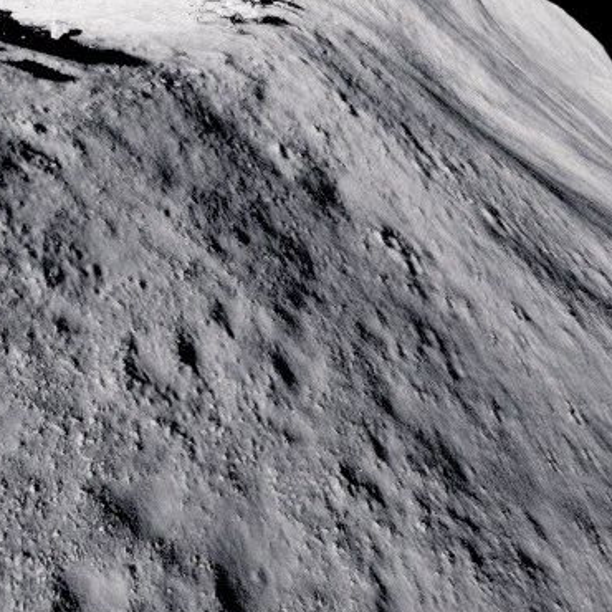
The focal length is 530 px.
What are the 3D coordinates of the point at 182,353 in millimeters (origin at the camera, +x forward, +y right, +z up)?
(9590, -2107, -773)

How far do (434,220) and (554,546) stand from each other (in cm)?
1265

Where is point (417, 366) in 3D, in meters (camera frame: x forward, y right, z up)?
(13.14, 2.82, -1.45)

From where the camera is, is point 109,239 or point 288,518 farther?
point 109,239

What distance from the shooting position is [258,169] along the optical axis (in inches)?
616

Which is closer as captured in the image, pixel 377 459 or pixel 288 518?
pixel 288 518

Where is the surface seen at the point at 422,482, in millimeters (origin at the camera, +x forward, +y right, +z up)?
(10557, 2331, -3401)

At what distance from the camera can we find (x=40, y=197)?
33.7 feet

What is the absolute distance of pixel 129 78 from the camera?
16.1 m

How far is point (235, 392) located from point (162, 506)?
2.42m

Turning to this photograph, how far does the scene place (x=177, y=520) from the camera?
7612 mm

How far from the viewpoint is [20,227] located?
9557 millimetres

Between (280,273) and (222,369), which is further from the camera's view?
(280,273)

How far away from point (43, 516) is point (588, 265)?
30.0 metres

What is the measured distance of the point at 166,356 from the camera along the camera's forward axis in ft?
30.7

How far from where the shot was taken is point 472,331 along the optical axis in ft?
52.3

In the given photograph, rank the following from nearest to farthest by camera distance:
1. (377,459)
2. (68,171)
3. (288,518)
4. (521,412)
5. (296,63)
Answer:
(288,518) < (377,459) < (68,171) < (521,412) < (296,63)

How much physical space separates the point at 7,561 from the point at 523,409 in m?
12.3

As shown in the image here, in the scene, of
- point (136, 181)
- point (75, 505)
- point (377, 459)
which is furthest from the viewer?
point (136, 181)

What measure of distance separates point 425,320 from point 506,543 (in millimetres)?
6096

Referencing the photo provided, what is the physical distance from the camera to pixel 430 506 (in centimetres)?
1024

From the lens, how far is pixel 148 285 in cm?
1022

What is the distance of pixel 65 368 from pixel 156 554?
2.98 metres
